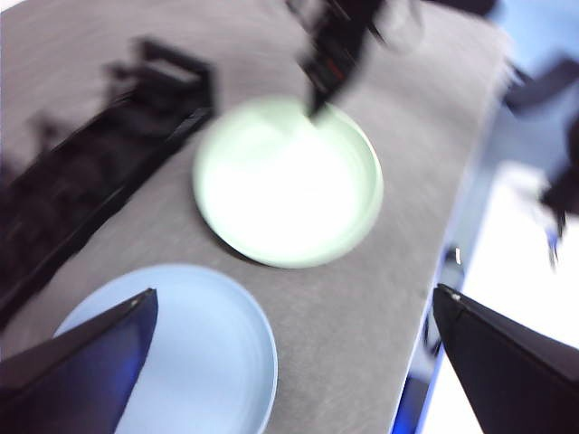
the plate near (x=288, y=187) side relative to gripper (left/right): left
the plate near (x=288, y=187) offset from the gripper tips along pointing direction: 37.0 cm
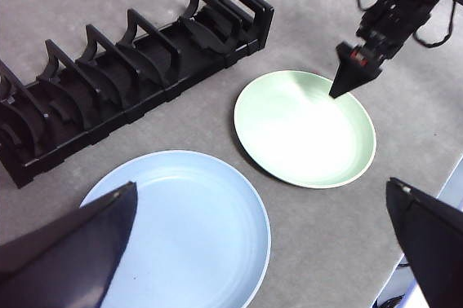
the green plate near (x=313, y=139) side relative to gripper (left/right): right
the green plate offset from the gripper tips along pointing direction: 36.0 cm
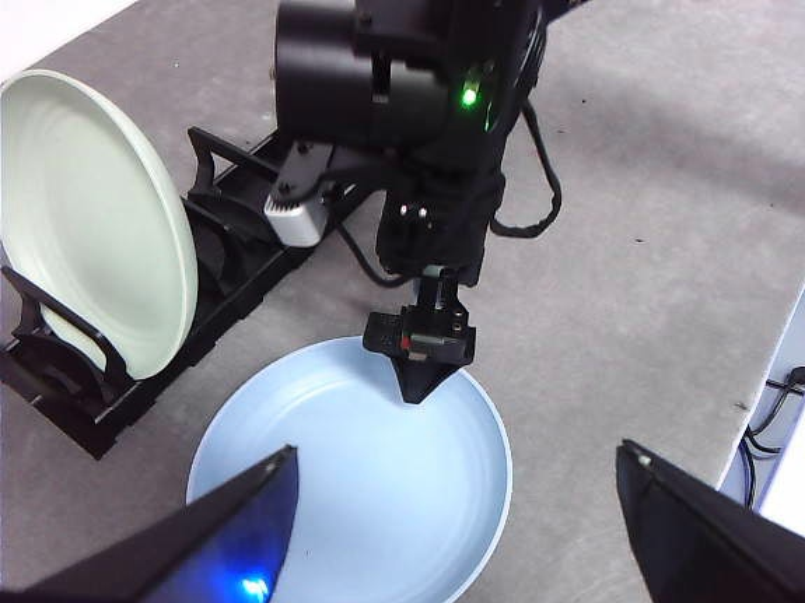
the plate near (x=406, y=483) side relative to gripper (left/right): left
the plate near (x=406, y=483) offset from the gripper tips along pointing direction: 23.3 cm
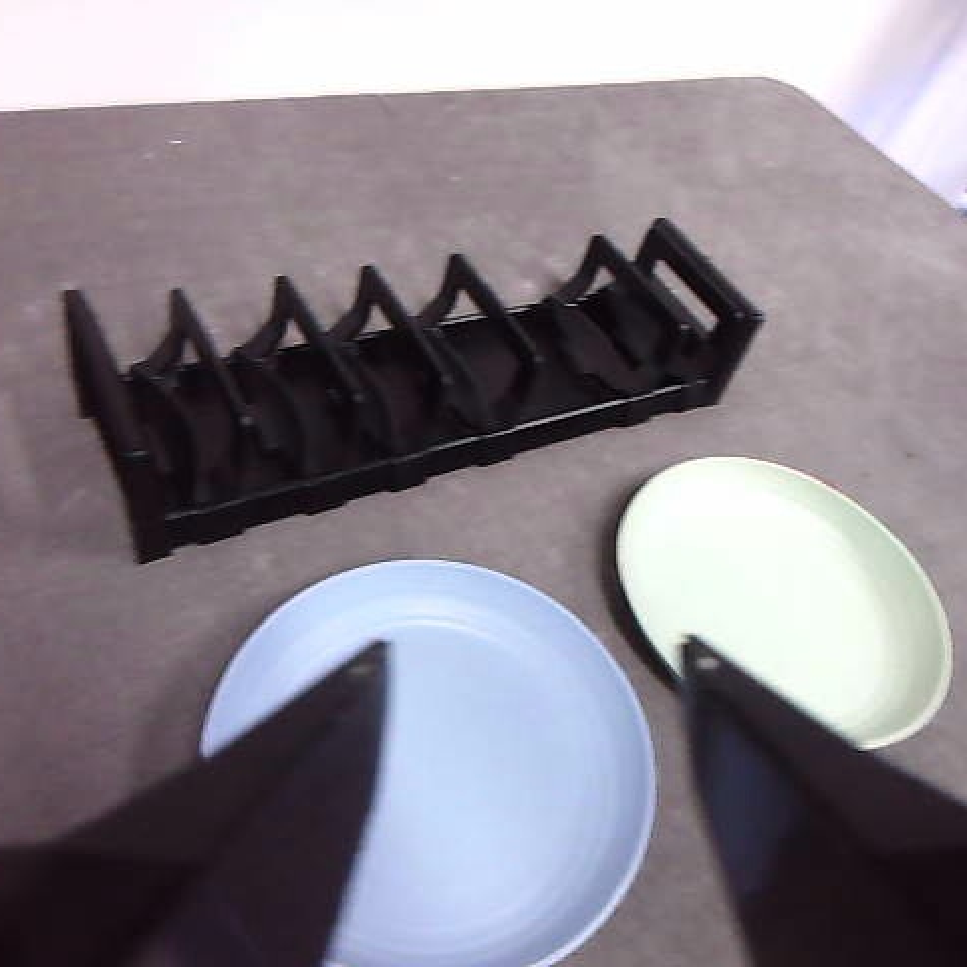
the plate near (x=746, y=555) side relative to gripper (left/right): right
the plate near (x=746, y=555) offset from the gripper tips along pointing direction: 39.6 cm
